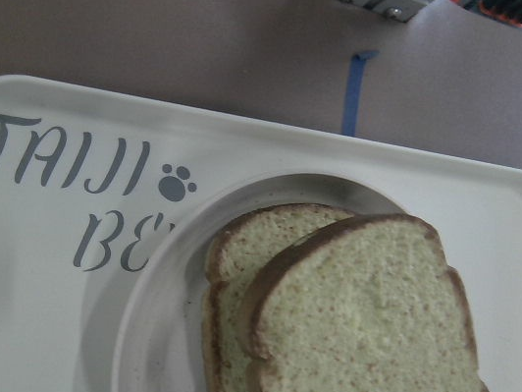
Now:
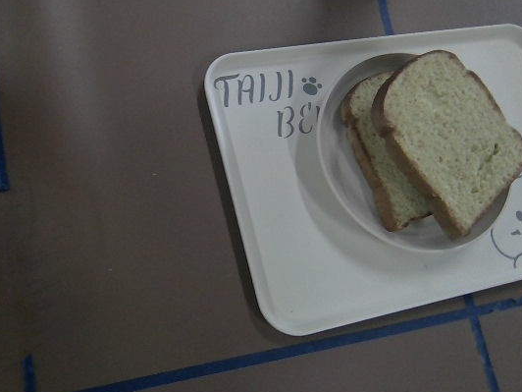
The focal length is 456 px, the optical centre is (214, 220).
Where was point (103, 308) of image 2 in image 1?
out of view
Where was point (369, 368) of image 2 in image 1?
out of view
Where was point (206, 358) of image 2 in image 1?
out of view
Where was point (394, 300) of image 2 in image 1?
out of view
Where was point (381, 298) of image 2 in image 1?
out of view
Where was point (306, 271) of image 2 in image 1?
out of view
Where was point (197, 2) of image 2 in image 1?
out of view
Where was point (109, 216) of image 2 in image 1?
out of view
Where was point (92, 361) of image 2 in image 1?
out of view
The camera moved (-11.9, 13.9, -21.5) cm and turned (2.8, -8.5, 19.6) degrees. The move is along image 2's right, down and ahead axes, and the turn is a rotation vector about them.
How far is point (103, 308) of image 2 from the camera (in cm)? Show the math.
Match in image 1: out of view, so can't triangulate
Estimated depth ≈ 38.7 cm
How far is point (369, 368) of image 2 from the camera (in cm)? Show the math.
Match in image 1: out of view, so can't triangulate
Estimated depth ≈ 40.8 cm
